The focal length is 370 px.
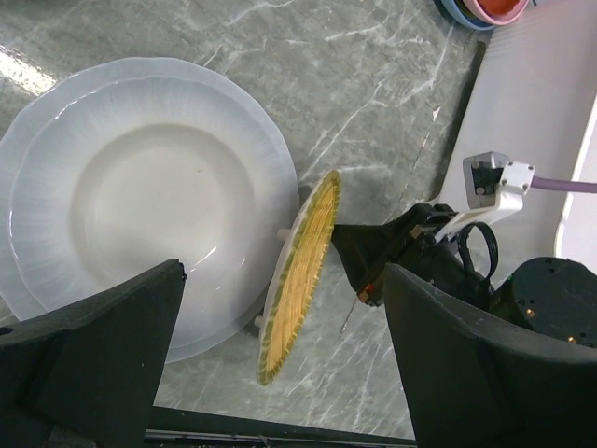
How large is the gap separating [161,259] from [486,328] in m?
0.236

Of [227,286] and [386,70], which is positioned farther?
[386,70]

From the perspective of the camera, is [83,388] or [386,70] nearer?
[83,388]

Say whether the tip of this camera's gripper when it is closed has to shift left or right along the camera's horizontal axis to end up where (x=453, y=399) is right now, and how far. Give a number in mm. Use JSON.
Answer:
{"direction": "right", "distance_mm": 41}

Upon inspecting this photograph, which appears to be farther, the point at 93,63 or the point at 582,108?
the point at 582,108

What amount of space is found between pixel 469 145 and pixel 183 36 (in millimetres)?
351

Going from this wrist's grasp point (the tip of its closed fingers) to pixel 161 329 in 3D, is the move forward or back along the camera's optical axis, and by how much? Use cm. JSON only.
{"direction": "back", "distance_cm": 2.3}

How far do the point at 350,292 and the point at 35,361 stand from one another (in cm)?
38.3

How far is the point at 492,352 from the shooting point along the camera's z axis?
0.066m

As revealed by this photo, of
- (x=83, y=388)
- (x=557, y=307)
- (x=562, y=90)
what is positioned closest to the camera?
(x=83, y=388)

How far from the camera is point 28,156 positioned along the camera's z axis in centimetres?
19.0

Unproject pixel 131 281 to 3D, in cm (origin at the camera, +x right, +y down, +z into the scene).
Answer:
(-5.3, 1.8, 11.6)

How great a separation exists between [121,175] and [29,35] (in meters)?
0.096

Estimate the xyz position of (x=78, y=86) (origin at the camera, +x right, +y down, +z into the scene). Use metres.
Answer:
(-0.121, -0.078, 0.200)

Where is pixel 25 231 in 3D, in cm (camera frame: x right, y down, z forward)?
(-14.8, 0.3, 19.7)

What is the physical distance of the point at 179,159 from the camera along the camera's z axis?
267mm

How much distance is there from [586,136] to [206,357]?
0.413 metres

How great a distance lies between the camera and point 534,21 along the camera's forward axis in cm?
43.6

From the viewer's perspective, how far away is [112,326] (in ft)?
0.304

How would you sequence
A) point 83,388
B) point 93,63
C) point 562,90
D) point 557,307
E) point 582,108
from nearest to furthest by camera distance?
point 83,388, point 557,307, point 93,63, point 582,108, point 562,90

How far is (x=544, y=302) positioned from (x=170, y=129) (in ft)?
0.832

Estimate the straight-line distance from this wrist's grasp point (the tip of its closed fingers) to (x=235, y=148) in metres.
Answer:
0.148

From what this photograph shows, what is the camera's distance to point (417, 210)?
28.4 cm

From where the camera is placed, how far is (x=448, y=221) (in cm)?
29.2

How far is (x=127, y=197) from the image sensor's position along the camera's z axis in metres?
0.251

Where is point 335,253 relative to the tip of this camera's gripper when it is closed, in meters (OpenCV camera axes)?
(0.048, 0.012, 0.254)

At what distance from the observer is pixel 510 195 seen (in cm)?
25.3
